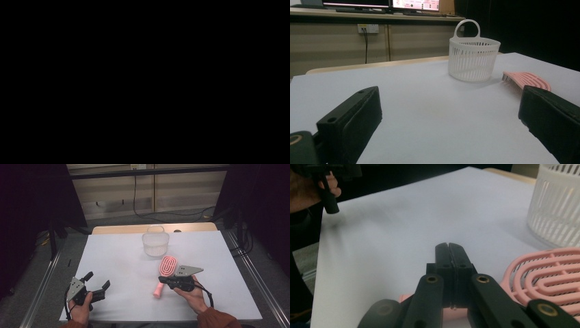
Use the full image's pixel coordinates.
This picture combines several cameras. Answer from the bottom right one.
| sensor-to-basket near [557, 208] distance (centimeters) | 20 |
| sensor-to-pink brush near [545, 272] distance (centimeters) | 15 |
| sensor-to-point [543, 194] distance (centimeters) | 21 |
| sensor-to-point [563, 293] distance (centimeters) | 13 |
| sensor-to-point [516, 215] distance (centimeters) | 28 |
| sensor-to-point [561, 178] distance (centimeters) | 18 |
